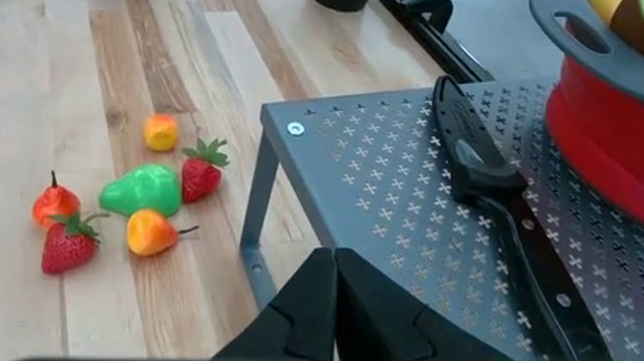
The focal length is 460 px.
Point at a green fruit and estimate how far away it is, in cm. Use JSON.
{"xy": [145, 188], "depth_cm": 34.7}
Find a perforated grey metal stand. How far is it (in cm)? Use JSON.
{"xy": [351, 144], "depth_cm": 24.2}
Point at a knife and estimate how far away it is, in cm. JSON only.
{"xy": [486, 179], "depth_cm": 22.1}
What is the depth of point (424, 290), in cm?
18.9
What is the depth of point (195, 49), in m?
0.513
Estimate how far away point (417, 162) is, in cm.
24.2
